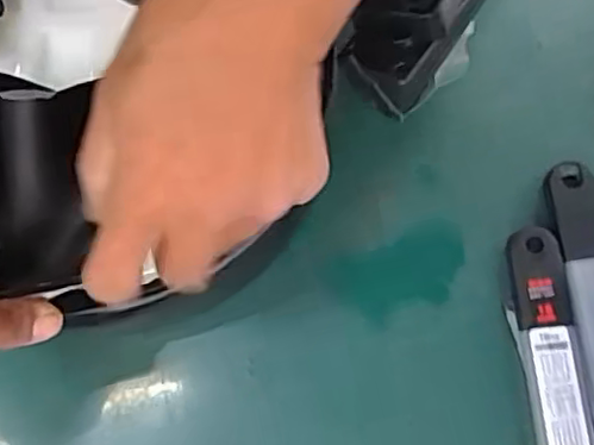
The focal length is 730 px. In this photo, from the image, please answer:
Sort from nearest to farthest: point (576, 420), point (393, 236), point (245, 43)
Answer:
1. point (245, 43)
2. point (576, 420)
3. point (393, 236)

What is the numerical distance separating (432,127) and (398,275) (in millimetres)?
80

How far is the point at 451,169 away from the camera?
1.237 ft

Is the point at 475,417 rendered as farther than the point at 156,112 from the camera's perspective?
Yes

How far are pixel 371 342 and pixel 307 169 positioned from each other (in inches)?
5.71

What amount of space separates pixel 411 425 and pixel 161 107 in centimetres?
20.4

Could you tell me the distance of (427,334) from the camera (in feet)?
1.179

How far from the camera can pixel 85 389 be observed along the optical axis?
0.374 meters

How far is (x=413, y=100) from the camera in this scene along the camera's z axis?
285mm

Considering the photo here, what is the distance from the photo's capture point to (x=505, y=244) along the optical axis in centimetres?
36.4

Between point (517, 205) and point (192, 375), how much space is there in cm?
18.4

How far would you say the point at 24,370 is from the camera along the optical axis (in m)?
0.374

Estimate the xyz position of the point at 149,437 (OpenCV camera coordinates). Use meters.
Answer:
(-0.071, 0.103, 0.367)

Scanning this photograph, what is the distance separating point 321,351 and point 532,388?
10.1 centimetres

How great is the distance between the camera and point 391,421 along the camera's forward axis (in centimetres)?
35.1

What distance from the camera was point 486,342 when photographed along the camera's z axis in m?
0.357

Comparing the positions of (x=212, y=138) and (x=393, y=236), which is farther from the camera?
(x=393, y=236)

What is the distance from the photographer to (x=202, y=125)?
0.224 metres

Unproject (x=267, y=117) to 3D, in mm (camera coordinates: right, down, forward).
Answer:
(-9, -33, 227)

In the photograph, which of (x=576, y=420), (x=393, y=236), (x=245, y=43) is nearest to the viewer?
(x=245, y=43)

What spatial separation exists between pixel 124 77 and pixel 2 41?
0.158m

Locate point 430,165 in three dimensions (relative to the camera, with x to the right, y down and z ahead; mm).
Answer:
(70, -30, 378)

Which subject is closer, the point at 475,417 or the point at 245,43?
the point at 245,43
